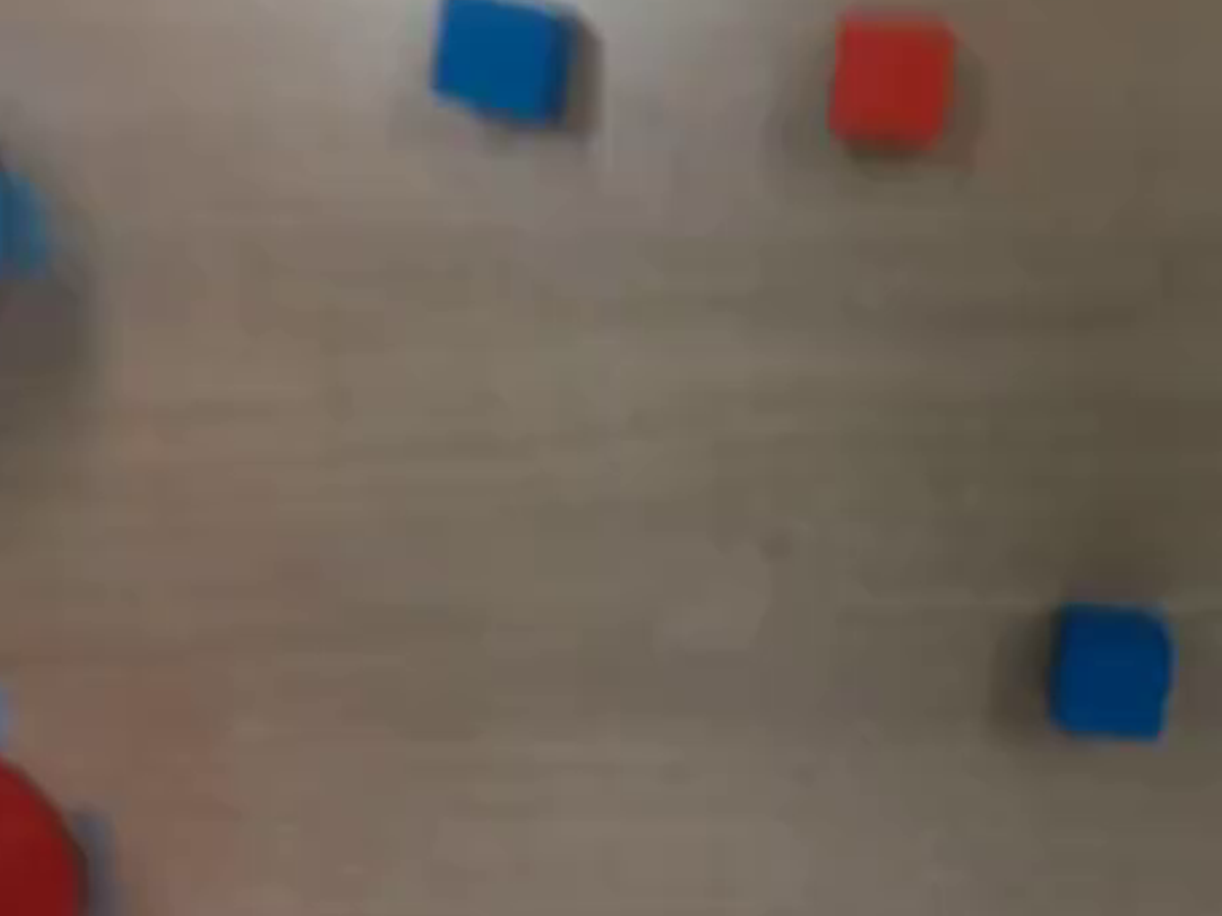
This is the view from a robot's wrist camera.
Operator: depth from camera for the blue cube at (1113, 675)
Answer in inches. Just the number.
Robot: 15.1
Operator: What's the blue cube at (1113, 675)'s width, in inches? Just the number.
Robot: 1.1
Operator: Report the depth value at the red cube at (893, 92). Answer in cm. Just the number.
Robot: 36.1
